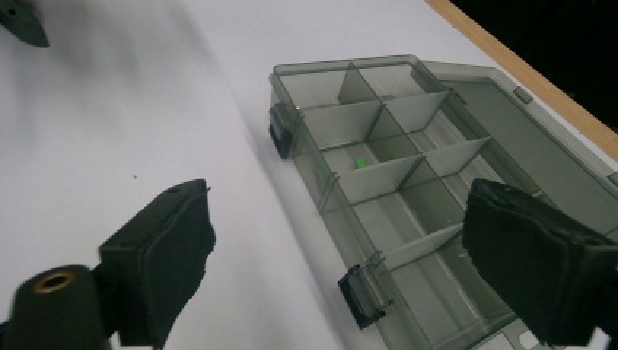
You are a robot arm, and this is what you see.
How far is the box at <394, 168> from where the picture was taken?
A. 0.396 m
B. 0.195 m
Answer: B.
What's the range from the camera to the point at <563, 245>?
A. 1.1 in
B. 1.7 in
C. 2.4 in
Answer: C.
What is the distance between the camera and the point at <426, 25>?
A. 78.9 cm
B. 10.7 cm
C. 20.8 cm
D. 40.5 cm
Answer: D.
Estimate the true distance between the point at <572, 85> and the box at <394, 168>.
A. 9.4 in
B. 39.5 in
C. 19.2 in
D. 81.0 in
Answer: D.
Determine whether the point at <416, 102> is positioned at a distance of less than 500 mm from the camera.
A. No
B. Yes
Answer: B.
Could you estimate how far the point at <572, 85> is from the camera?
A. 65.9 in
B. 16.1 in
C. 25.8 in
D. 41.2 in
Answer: A.
